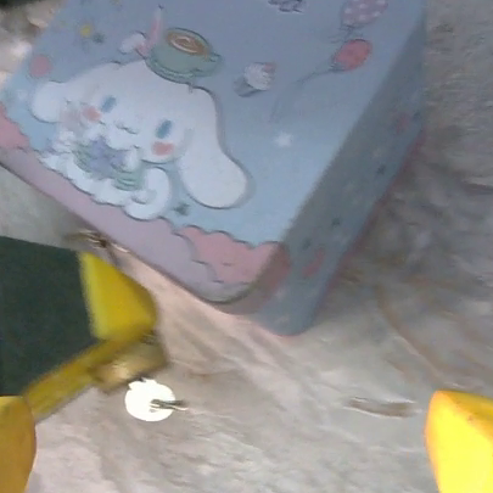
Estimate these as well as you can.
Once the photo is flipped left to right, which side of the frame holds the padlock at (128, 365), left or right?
right
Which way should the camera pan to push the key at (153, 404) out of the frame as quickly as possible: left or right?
right
